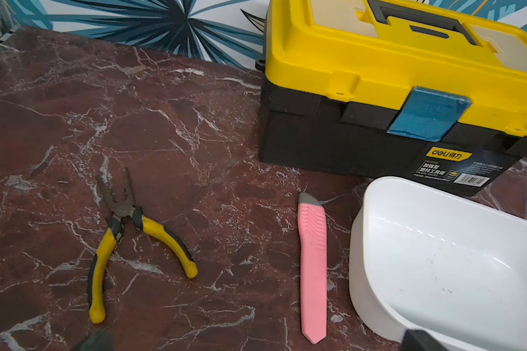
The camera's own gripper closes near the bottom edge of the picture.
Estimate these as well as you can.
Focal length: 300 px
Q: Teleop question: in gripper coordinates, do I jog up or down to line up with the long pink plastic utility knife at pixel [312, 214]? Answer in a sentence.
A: In the gripper's own frame, the vertical direction toward the long pink plastic utility knife at pixel [312, 214] is down.
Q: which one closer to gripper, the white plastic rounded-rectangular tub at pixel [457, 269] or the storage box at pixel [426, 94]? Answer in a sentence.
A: Between the white plastic rounded-rectangular tub and the storage box at pixel [426, 94], the closer to the fingers is the storage box.
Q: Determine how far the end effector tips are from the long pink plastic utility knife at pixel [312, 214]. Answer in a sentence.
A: The distance from the fingertips to the long pink plastic utility knife is 27.8cm.
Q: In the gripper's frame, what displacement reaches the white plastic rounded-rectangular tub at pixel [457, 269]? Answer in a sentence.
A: The fingertips will meet the white plastic rounded-rectangular tub at pixel [457, 269] after a gripper-frame move of 24.4cm right, 17.7cm down and 21.5cm forward.
